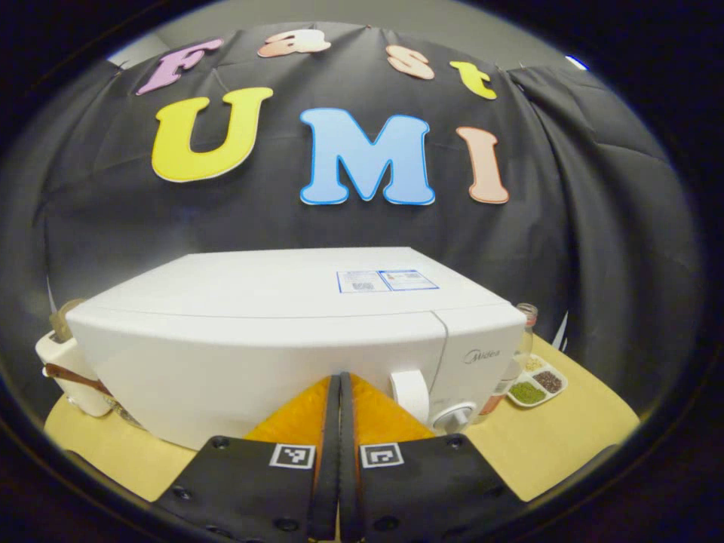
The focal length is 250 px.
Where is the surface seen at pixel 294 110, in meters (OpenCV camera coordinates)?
(-0.168, -0.498, 0.492)

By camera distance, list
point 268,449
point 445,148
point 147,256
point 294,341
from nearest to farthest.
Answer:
point 268,449
point 294,341
point 147,256
point 445,148

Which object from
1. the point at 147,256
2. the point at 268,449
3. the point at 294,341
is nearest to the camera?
the point at 268,449

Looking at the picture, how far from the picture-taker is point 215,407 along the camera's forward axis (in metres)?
0.133

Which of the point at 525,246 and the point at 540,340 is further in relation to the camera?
the point at 525,246

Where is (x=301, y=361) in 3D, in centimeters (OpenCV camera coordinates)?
(-3.5, 6.1, 13.0)

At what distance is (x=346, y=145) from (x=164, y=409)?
699 mm

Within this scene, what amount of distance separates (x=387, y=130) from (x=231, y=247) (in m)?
0.567

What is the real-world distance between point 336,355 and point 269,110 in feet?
2.276

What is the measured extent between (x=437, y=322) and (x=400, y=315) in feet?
0.085

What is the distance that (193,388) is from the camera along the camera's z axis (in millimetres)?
125

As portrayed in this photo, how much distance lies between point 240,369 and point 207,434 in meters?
0.130

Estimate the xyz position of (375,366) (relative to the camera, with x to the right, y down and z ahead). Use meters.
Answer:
(0.009, 0.067, 0.139)

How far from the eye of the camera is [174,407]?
12.9cm

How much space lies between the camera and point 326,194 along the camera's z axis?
58.8cm

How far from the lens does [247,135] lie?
484 millimetres

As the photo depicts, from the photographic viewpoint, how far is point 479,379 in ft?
0.549

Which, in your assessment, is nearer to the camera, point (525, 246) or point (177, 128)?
point (177, 128)

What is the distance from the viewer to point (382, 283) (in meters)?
0.221

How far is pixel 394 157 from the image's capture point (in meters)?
0.595

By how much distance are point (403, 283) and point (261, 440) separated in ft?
0.607

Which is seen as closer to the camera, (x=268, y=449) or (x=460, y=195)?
(x=268, y=449)

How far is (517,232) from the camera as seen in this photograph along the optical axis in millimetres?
688
